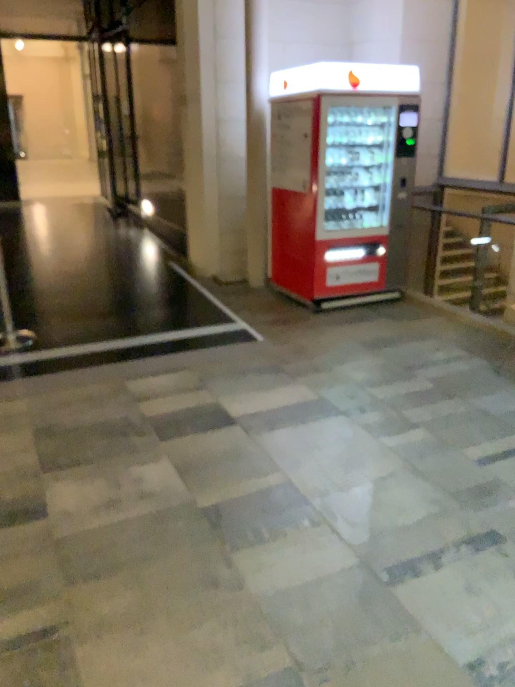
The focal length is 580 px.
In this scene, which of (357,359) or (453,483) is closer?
(453,483)

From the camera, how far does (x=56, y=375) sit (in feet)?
12.9

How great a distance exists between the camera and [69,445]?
10.0ft

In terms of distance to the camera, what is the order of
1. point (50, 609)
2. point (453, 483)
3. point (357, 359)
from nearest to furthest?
point (50, 609) → point (453, 483) → point (357, 359)

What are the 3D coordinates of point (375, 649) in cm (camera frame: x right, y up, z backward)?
(37, -99, -184)

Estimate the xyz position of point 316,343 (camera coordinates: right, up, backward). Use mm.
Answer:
(462, -58, -4484)

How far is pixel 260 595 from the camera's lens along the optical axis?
2055 millimetres

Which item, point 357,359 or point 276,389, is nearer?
point 276,389

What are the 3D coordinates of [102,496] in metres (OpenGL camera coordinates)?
(-0.70, -0.72, -2.62)

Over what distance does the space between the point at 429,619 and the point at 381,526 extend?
0.50 metres

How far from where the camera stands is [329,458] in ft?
9.54

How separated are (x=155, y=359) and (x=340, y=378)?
132 centimetres

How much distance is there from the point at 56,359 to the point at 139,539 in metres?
2.14

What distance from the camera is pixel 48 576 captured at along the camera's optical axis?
7.05 ft

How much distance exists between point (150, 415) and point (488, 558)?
6.33 feet

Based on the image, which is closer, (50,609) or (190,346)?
(50,609)

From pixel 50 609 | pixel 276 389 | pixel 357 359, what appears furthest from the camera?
pixel 357 359

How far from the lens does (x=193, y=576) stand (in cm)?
215

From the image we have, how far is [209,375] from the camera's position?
3900mm

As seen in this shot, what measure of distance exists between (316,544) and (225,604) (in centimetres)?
46

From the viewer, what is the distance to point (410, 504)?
8.36 ft

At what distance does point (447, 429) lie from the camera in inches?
125

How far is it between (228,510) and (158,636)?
70 centimetres
